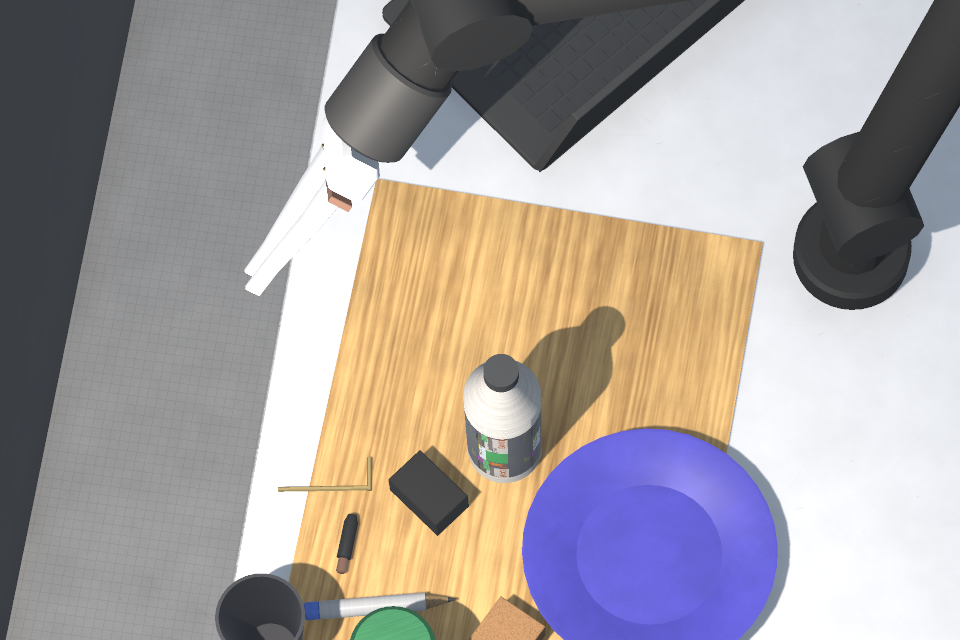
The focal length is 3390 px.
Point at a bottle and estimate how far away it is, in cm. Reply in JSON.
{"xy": [503, 419], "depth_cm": 289.2}
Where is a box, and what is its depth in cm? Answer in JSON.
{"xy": [428, 492], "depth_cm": 299.5}
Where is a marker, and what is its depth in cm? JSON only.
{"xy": [370, 605], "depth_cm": 297.6}
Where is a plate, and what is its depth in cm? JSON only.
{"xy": [649, 541], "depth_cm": 300.3}
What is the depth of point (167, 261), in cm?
390.5
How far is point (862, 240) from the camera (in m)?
2.943
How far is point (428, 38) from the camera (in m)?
2.544
